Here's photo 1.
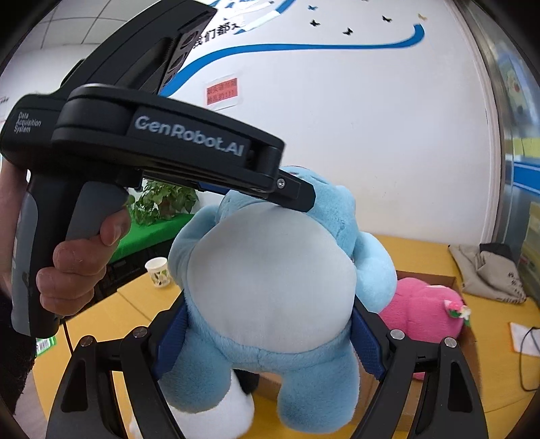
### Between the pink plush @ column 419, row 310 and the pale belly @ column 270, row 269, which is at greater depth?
pink plush

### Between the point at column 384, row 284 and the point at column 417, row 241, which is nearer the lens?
point at column 384, row 284

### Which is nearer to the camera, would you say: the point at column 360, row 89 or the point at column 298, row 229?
point at column 298, row 229

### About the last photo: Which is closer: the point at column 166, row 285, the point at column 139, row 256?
point at column 166, row 285

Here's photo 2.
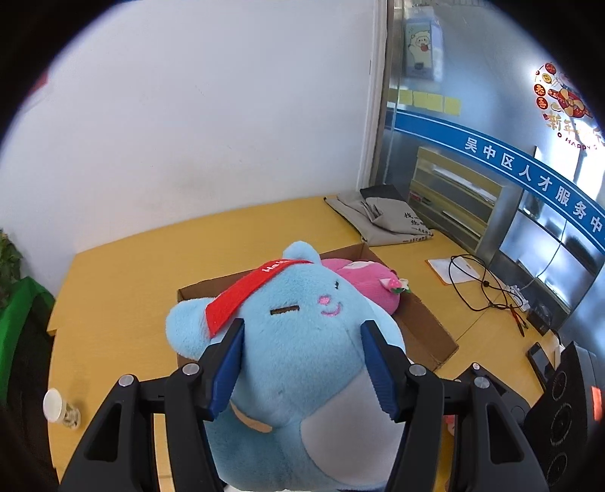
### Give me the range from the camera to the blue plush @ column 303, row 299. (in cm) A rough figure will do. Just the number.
12

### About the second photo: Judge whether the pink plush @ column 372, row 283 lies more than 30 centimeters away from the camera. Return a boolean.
true

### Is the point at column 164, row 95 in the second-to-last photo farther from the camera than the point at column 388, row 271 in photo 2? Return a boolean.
true

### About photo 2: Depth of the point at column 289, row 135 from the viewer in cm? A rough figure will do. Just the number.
76

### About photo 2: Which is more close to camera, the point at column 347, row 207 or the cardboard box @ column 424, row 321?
cardboard box @ column 424, row 321

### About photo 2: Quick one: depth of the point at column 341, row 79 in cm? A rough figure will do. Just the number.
69

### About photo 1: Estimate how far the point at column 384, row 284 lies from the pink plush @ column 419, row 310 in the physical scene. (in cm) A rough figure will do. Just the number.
26

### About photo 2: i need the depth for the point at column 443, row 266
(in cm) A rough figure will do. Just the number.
63

